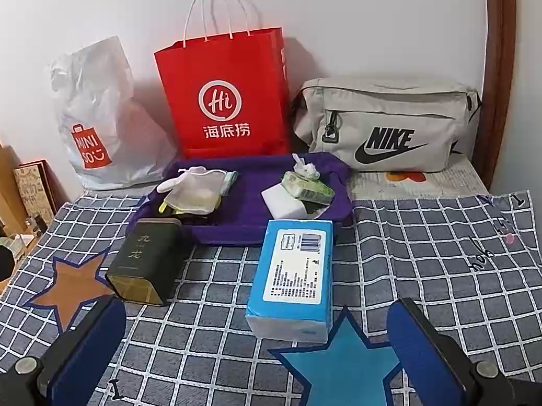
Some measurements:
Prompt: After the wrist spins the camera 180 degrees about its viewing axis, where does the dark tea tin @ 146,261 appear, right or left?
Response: right

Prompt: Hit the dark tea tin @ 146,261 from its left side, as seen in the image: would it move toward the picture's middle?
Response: yes

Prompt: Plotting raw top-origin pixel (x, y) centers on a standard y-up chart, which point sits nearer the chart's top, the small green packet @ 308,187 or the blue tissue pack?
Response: the blue tissue pack

